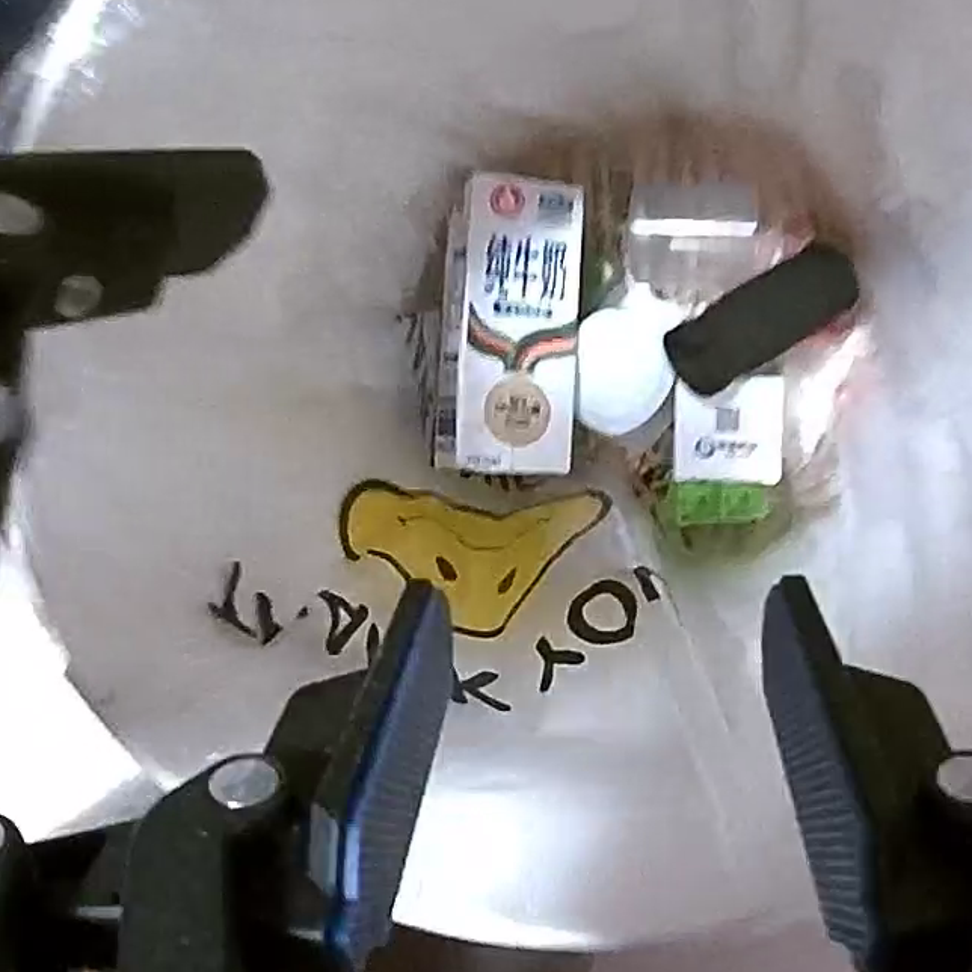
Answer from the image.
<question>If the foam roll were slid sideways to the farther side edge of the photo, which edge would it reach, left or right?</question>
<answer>Left</answer>
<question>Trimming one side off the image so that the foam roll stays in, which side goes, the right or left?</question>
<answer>Left</answer>
